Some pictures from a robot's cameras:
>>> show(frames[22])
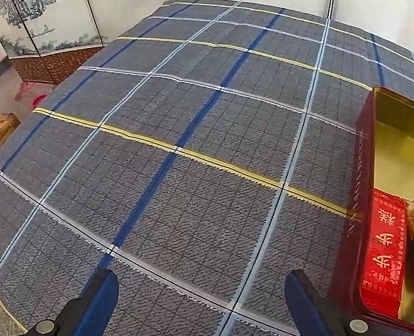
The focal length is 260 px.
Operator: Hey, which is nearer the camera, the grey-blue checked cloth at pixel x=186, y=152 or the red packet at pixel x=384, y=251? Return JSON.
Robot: {"estimate": "red packet"}
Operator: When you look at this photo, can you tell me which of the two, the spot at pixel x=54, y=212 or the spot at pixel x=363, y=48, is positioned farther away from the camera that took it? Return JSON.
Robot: {"estimate": "spot at pixel x=363, y=48"}
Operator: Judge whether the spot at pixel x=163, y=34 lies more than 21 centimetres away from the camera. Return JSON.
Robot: {"estimate": true}
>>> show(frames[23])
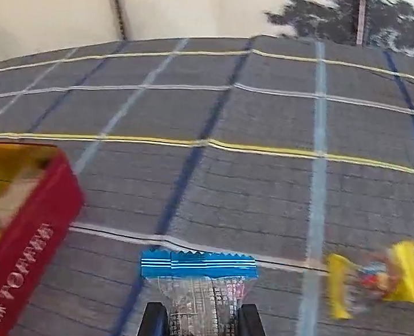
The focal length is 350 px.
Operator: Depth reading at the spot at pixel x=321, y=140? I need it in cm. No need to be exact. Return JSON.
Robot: {"estimate_cm": 30}
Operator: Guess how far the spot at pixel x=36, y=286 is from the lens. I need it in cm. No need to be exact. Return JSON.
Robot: {"estimate_cm": 21}
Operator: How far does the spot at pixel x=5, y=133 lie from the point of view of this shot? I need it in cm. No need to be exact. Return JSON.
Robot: {"estimate_cm": 38}
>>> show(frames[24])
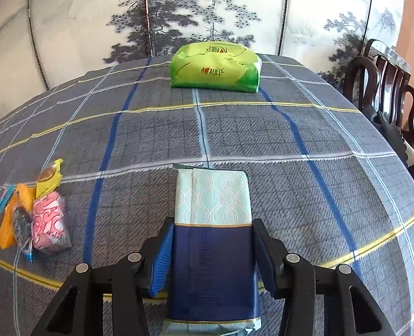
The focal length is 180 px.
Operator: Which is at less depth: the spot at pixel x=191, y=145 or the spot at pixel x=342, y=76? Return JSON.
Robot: {"estimate": "spot at pixel x=191, y=145"}
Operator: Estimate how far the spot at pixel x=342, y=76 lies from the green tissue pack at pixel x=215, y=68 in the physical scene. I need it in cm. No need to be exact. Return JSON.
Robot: {"estimate_cm": 88}
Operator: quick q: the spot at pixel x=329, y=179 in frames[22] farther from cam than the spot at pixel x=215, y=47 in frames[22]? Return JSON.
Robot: {"estimate": false}
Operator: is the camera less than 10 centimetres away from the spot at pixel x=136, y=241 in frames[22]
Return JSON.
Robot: {"estimate": false}
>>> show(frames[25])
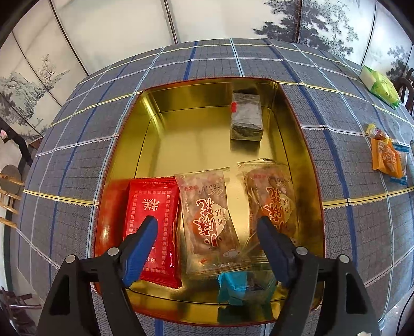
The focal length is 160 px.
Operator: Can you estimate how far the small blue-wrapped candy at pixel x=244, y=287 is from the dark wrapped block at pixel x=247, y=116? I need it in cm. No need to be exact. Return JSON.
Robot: {"estimate_cm": 16}
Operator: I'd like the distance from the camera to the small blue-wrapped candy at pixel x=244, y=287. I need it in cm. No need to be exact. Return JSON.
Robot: {"estimate_cm": 9}
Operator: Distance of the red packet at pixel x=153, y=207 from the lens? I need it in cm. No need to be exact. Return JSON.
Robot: {"estimate_cm": 14}
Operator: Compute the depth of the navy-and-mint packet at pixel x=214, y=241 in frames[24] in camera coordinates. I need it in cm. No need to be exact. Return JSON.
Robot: {"estimate_cm": 10}
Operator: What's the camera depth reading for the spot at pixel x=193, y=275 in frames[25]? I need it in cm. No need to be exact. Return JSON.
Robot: {"estimate_cm": 12}
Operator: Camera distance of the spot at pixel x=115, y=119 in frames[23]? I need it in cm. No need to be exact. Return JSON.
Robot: {"estimate_cm": 36}
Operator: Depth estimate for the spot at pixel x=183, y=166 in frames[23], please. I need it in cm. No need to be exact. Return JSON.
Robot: {"estimate_cm": 29}
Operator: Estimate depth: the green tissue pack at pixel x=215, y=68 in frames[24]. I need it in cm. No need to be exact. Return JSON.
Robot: {"estimate_cm": 23}
